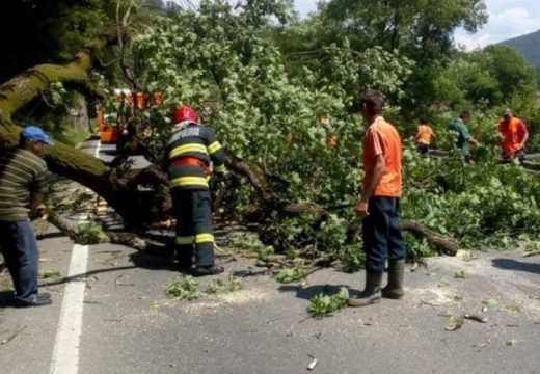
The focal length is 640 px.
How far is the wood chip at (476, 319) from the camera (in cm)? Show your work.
Edges: (464, 315), (486, 320)
True span ≈ 18.8 cm
Span in pixels = √((486 − 464)² + (320 − 315)²) = 23 px
Depth = focal length × true span ÷ span in pixels = 640 × 18.8 ÷ 23 = 523.1 cm
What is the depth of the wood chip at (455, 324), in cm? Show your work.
Edges: (461, 314), (450, 331)
True span ≈ 15.5 cm
Span in pixels = √((461 − 450)² + (331 − 314)²) = 20 px
Depth = focal length × true span ÷ span in pixels = 640 × 15.5 ÷ 20 = 496.0 cm
